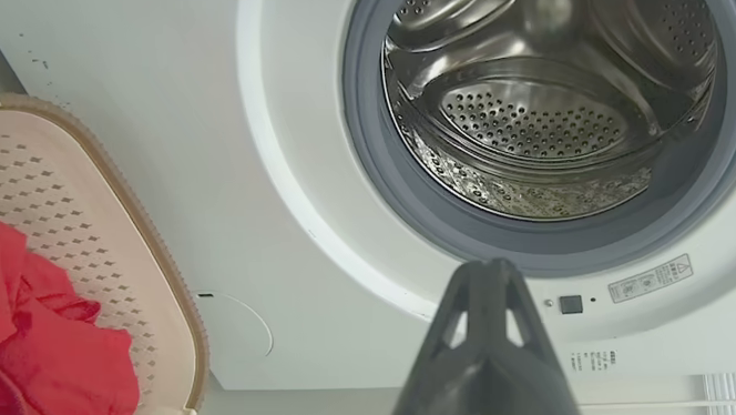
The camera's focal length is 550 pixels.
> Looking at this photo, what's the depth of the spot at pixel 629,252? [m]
0.481 m
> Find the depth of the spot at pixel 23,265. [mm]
512 mm
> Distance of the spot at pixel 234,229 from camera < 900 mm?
Yes
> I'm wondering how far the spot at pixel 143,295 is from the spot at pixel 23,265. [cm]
9.2 cm
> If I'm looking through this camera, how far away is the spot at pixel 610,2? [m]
0.687 m
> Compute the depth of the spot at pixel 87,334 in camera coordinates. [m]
0.494 m
